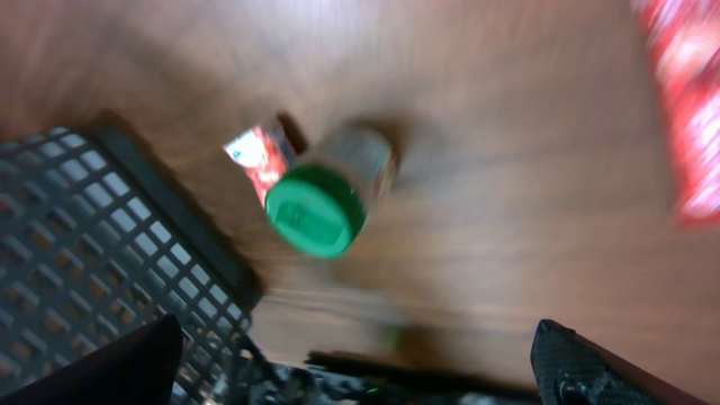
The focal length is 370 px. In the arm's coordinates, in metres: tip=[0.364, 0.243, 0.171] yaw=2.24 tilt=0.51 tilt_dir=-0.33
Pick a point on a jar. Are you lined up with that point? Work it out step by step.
Jar: pixel (321, 201)
Spot straight below the gripper: (487, 85)
Offset right in the picture ≈ -0.071 m
Offset up in the picture ≈ -0.055 m
Picture right, in the arm's axes = (cos(yaw), sin(yaw)) = (cos(2.24), sin(2.24)) = (-0.620, 0.784)
Picture up, in the arm's axes = (-sin(yaw), cos(yaw)) = (-0.784, -0.620)
Move = offset right · picture right + offset up · picture up = -0.071 · (-0.620, 0.784) + (-0.055) · (-0.784, -0.620) = (0.087, -0.022) m
New position = tip + move = (0.364, 0.243) + (0.087, -0.022) = (0.451, 0.221) m
Distance to move = √(0.087² + (-0.022)²) = 0.090 m
Lined up (within 0.02 m)? 0.090 ≥ 0.02, so no
